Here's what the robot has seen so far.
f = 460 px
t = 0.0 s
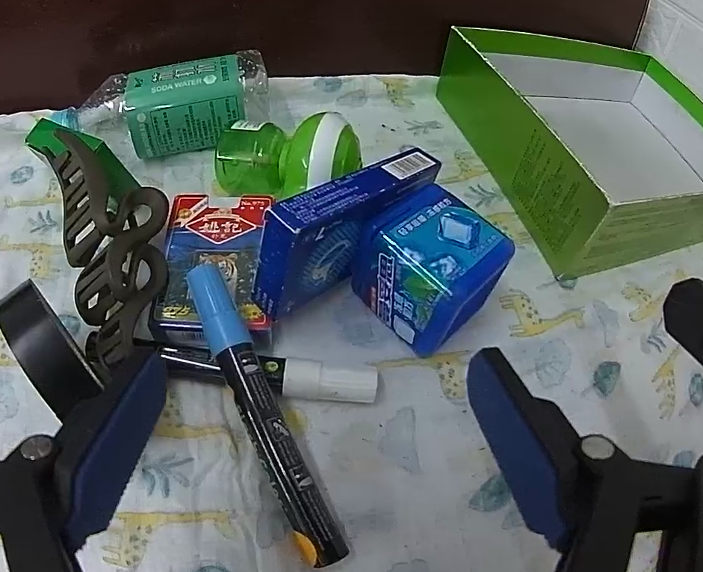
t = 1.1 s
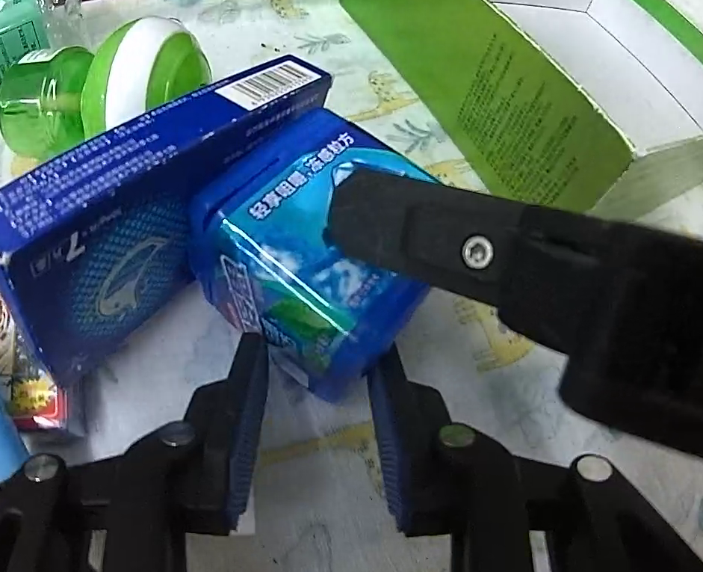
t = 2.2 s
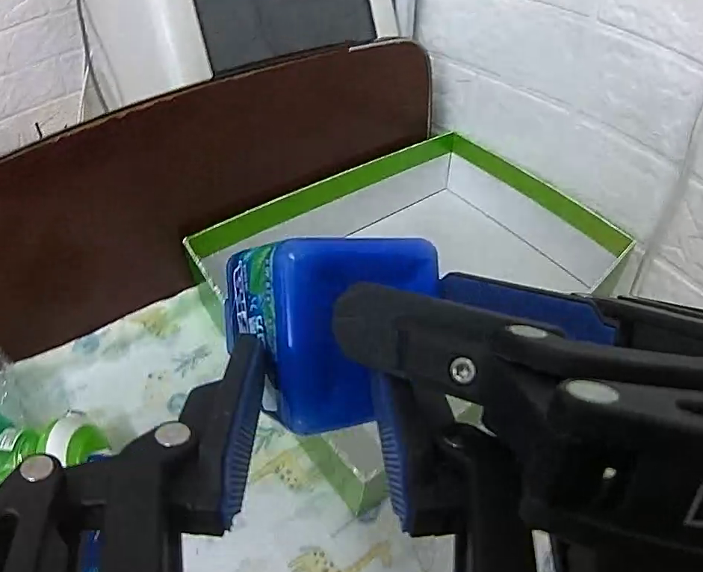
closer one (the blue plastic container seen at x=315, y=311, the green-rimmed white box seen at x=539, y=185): The blue plastic container
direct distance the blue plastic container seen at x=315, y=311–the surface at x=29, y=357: 28.0 centimeters
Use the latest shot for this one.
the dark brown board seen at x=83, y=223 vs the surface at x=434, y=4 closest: The dark brown board seen at x=83, y=223
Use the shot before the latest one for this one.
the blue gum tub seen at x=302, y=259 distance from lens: 10.0 centimeters
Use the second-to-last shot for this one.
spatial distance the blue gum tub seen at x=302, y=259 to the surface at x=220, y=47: 16.4 centimeters
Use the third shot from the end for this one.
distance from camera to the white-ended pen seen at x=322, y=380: 19.2 centimeters
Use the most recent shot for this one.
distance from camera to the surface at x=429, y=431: 8.7 centimeters
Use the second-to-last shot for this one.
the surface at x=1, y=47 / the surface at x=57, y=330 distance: 13.3 centimeters
